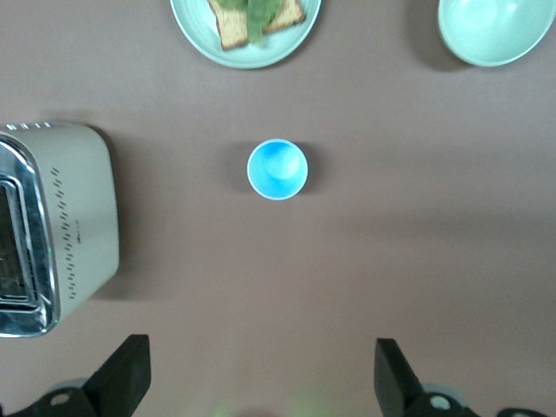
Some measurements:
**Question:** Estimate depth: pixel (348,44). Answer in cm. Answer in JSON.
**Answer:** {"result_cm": 51.9}

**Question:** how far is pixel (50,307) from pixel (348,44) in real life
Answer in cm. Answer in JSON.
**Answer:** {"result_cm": 50.8}

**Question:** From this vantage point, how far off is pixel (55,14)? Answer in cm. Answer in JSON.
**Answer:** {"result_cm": 53.7}

